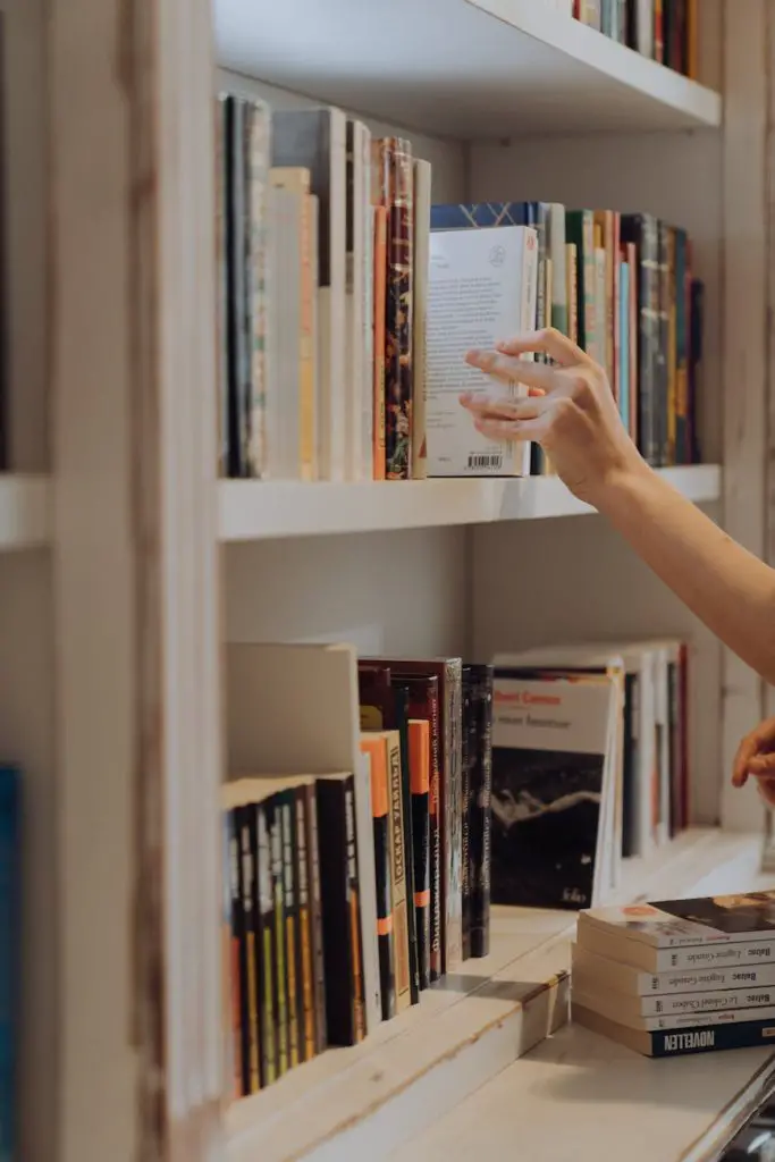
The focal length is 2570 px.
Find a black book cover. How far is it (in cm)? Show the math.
Position in the image: (238, 281)
Edge pixels: (235, 97), (238, 473)
Apparent size = sqrt((238 - 235)^2 + (473 - 97)^2) = 376 px
Actual size: about 23.7 cm
Depth = focal length * actual size / apparent size = 2570 * 23.7 / 376 = 162.0 cm
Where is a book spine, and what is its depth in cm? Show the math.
Position in the image: (220, 281)
Edge pixels: (220, 473), (224, 97)
Apparent size = sqrt((224 - 220)^2 + (473 - 97)^2) = 376 px
Actual size: about 23.5 cm
Depth = focal length * actual size / apparent size = 2570 * 23.5 / 376 = 160.6 cm
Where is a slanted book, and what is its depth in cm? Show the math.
Position in the image: (468, 323)
Edge pixels: (461, 474), (486, 228)
Apparent size = sqrt((486 - 461)^2 + (474 - 228)^2) = 247 px
Actual size: about 19.4 cm
Depth = focal length * actual size / apparent size = 2570 * 19.4 / 247 = 201.9 cm
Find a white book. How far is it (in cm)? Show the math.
Position in the image: (328, 185)
Edge pixels: (313, 111), (342, 478)
Apparent size = sqrt((342 - 313)^2 + (478 - 111)^2) = 368 px
Actual size: about 24.7 cm
Depth = focal length * actual size / apparent size = 2570 * 24.7 / 368 = 172.5 cm
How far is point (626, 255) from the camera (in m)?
2.337
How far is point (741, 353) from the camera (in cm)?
250.7
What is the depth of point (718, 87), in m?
2.510
